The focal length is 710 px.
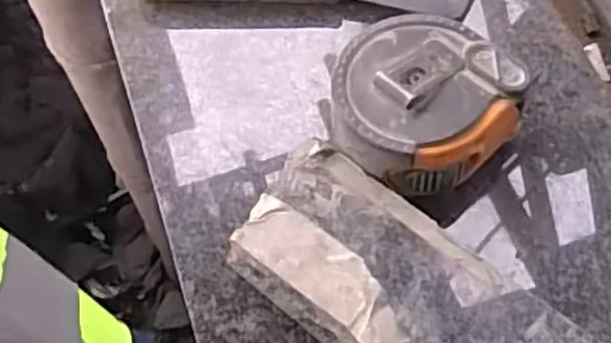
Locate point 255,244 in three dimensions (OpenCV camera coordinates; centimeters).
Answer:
(-1.8, 2.8, 26.7)

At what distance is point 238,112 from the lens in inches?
12.69

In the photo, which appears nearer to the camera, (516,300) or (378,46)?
(516,300)

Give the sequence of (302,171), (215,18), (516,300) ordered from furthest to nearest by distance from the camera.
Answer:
1. (215,18)
2. (302,171)
3. (516,300)

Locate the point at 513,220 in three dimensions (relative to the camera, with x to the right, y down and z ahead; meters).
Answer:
(0.086, 0.020, 0.286)

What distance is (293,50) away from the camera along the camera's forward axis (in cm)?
33.9

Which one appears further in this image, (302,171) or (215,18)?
(215,18)

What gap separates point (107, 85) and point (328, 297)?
0.58 meters

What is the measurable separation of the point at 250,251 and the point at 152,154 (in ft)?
0.25

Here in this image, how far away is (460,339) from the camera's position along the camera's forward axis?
24.3 centimetres

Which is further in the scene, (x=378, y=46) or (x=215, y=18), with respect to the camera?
(x=215, y=18)

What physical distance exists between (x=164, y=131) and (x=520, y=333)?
173mm

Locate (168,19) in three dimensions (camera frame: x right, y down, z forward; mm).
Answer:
(-65, -72, 353)

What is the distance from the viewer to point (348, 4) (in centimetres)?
34.5

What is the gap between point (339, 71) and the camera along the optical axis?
0.28 meters

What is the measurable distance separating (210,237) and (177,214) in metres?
0.02

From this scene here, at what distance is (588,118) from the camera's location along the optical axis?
1.020 feet

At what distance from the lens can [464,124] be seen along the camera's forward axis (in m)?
0.26

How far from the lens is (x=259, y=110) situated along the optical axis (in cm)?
32.2

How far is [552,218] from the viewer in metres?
0.28

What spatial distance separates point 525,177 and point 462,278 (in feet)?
0.22

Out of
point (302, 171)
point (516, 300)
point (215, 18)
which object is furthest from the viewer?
point (215, 18)

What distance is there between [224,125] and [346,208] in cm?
7.7
